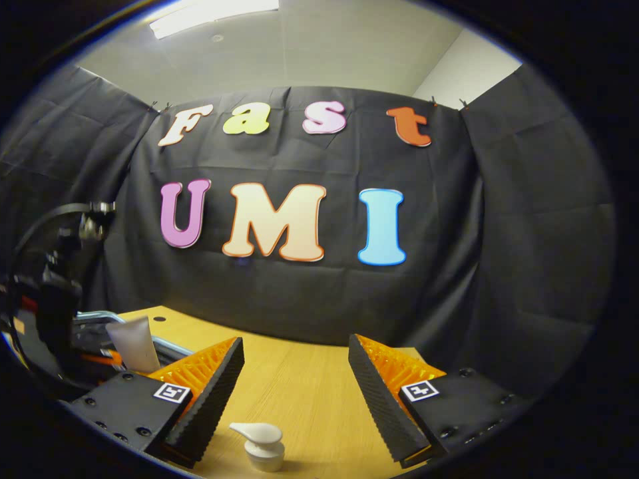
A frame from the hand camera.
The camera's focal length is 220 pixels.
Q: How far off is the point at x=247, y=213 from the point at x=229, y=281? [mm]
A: 304 millimeters.
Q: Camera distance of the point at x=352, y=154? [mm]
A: 787 millimeters.
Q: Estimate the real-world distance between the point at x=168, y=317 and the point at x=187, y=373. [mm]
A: 892 millimeters.
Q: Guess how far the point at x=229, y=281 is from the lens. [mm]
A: 732 millimeters.
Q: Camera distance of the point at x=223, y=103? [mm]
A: 827 millimeters.
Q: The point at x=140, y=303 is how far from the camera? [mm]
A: 745 millimeters.
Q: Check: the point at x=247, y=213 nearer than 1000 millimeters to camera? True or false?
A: True.
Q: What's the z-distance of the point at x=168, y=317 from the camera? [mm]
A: 683 millimeters.
